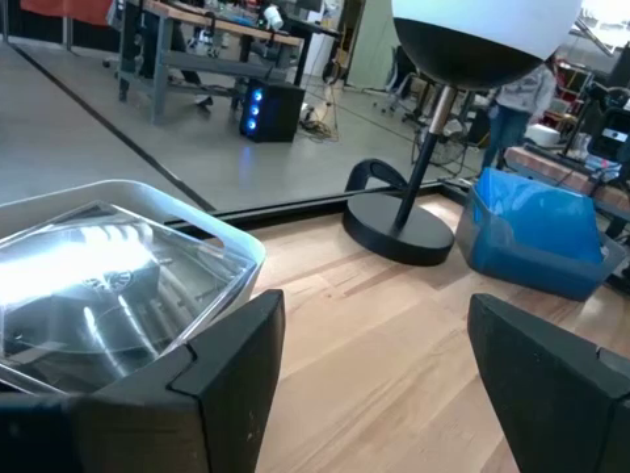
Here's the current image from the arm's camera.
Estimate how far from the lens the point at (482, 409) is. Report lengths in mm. Depth: 344 mm.
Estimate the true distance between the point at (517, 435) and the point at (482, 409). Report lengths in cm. 30.1 cm
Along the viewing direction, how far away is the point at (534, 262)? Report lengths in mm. I'd estimate 533 mm.
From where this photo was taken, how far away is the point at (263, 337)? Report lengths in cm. It's about 8.4 cm away.
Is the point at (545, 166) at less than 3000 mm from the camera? Yes.
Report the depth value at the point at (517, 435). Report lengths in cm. Depth: 8.0 cm.
